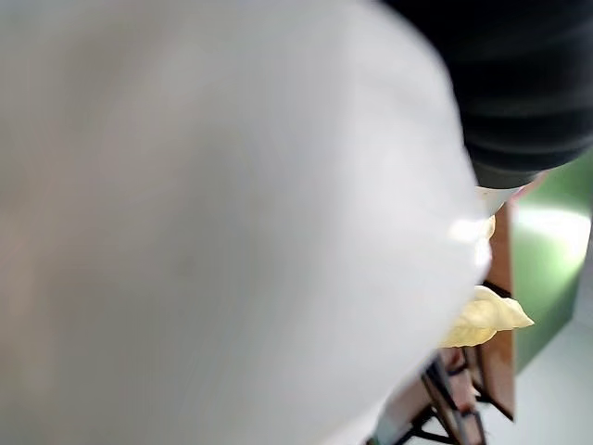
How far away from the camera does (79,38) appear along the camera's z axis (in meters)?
0.070

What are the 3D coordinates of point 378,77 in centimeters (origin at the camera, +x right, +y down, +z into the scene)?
(2.1, -4.4, 8.1)

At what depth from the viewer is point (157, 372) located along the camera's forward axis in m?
0.072

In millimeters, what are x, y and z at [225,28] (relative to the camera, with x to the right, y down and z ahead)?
(-21, -54, 75)

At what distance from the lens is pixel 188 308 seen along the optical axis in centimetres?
7.1

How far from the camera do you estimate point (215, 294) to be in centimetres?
7.2

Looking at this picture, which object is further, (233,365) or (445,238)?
(445,238)

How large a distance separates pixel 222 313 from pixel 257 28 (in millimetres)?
77

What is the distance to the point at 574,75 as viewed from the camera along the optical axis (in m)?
0.078

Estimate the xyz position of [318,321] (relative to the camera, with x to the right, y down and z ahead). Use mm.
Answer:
(4, 27, 82)

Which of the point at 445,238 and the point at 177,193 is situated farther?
the point at 445,238

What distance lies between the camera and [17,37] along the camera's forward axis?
6.9cm

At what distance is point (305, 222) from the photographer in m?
0.078

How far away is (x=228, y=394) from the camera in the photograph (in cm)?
7.8

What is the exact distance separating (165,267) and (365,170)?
0.196ft

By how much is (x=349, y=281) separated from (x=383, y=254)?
0.53 inches

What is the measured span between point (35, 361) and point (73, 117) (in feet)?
0.204

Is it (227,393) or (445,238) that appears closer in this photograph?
(227,393)

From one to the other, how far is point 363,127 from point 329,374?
7.6cm

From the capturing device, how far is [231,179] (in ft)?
0.241
